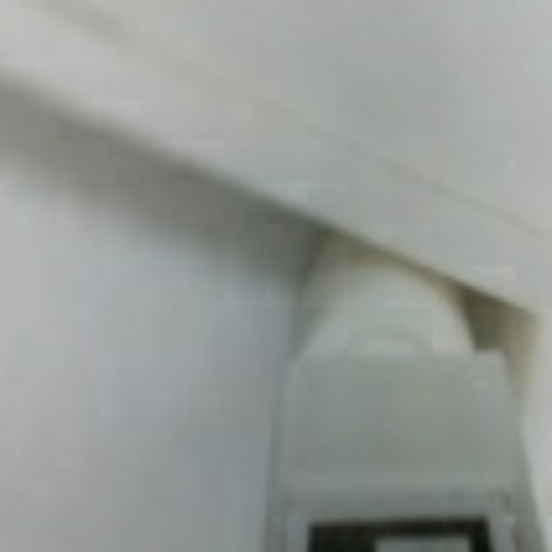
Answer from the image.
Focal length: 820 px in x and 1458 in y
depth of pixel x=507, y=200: 0.119 m.
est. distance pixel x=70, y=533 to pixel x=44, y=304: 0.026 m.
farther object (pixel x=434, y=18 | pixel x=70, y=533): Pixel x=70, y=533.
